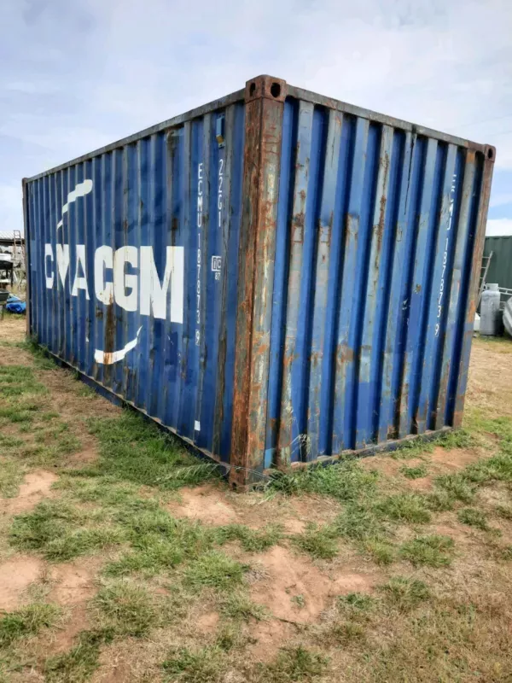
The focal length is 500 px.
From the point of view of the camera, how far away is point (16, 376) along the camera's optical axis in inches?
285

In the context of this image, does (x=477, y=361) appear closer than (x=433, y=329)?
No

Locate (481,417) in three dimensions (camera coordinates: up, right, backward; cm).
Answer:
(-95, 281, -621)

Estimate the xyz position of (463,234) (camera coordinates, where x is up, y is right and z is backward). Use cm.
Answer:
(110, 213, -513)

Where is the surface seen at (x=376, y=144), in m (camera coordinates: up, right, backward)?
(1.69, 1.04, -4.29)

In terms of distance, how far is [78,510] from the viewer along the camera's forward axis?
350cm

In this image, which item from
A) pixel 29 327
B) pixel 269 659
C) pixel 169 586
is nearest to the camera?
pixel 269 659

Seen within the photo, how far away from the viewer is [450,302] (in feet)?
17.0

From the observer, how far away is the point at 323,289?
13.6 feet

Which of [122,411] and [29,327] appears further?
[29,327]

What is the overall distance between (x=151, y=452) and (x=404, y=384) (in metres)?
2.52

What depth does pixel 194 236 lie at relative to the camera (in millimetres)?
4363

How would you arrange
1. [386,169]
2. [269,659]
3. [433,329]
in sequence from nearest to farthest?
[269,659], [386,169], [433,329]

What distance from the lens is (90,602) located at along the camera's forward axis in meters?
2.62

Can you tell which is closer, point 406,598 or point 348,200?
point 406,598

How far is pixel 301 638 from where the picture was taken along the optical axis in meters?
2.46

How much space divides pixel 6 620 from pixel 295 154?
3.44 metres

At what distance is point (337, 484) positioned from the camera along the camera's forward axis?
4.10 metres

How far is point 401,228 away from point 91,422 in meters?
3.77

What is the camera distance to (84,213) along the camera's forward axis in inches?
263

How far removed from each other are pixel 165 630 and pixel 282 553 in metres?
0.96

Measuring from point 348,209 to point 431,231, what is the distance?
3.86ft

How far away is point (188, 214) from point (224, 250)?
2.28 feet
